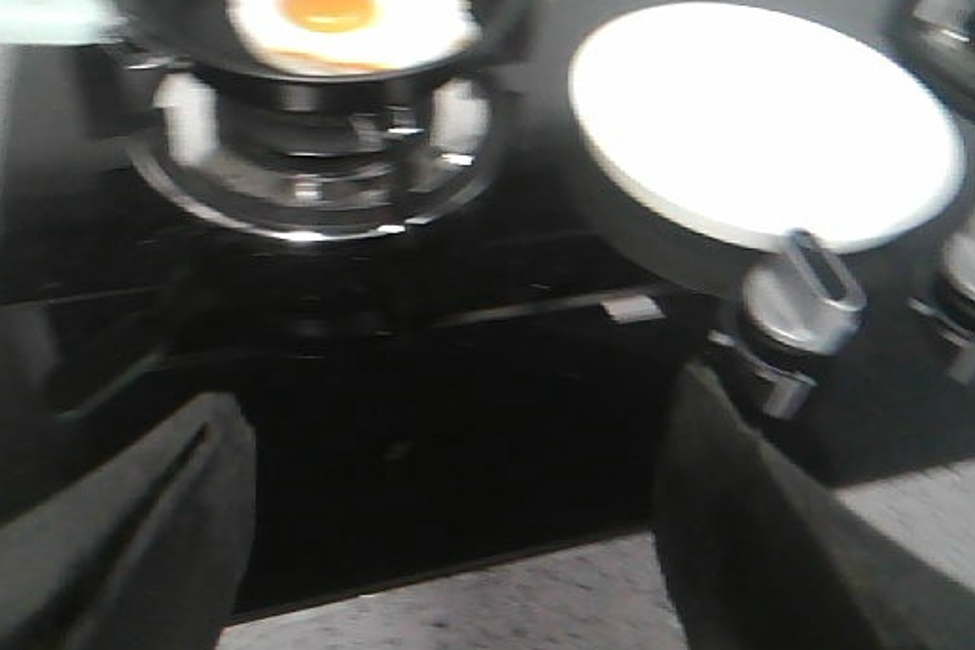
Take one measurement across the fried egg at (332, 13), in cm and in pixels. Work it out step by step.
True span: about 10.3 cm
Edges: (232, 19), (470, 6)
Apparent span = sqrt((470 - 232)^2 + (19 - 6)^2) = 238 px
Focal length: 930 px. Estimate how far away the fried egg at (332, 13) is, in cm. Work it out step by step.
Distance from the camera = focal length * true span / apparent span = 930 * 10.3 / 238 = 40.2 cm
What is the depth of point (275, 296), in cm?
37.2
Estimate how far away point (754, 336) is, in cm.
37.4
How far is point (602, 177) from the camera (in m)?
0.44
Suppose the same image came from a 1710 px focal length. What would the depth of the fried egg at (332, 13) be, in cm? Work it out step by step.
Distance from the camera = focal length * true span / apparent span = 1710 * 10.3 / 238 = 74.0 cm
